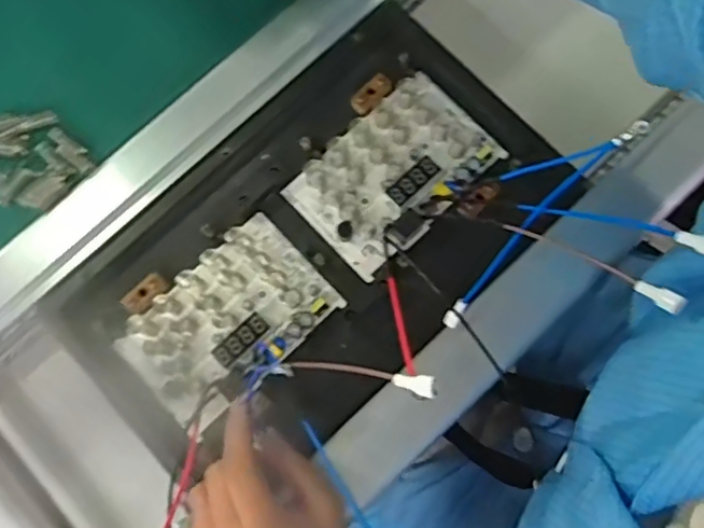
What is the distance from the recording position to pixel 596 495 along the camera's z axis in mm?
323

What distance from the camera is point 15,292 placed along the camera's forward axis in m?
0.461

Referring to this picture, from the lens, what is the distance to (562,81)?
61.4 centimetres

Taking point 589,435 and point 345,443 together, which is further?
point 345,443

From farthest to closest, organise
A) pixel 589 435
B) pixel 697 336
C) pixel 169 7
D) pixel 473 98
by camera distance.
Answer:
1. pixel 169 7
2. pixel 473 98
3. pixel 589 435
4. pixel 697 336

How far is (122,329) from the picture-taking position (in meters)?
0.442

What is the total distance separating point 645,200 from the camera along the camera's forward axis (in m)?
0.463

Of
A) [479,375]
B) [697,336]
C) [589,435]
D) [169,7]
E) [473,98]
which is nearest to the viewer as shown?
[697,336]

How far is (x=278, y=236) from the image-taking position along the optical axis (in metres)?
0.467

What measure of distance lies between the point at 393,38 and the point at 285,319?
0.219 m

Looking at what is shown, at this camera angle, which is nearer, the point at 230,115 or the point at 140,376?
the point at 140,376

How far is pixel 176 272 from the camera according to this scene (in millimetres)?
452

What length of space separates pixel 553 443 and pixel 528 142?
24.4 centimetres

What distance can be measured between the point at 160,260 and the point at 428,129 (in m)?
0.211

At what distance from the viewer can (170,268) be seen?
45.3 centimetres

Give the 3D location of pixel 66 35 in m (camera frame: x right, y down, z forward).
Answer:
(-0.228, -0.182, 0.523)

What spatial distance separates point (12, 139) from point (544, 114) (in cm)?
46.4

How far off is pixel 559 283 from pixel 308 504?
21.3 cm

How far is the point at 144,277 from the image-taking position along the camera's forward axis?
45.1 centimetres

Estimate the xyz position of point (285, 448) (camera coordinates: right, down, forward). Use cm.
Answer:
(-4.0, 11.2, 39.8)

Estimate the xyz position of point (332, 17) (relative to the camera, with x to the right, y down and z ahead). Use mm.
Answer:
(-16, -192, 513)

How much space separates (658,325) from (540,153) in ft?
0.545

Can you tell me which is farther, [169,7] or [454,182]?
[169,7]
